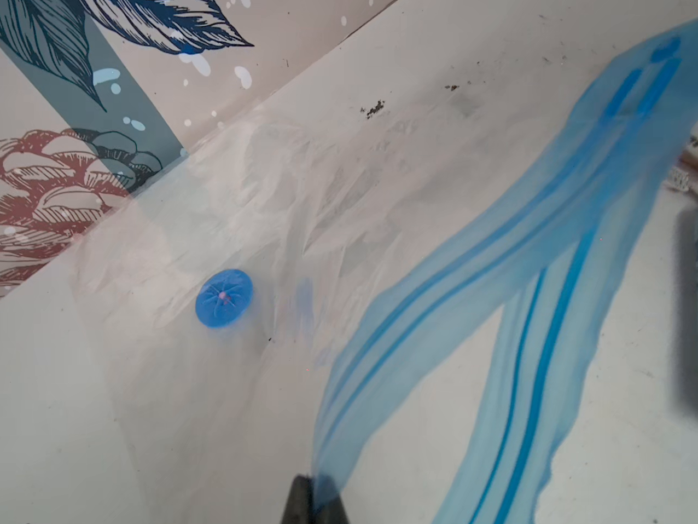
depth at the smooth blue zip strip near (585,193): 0.278 m
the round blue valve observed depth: 0.325 m
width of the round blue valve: 0.055 m
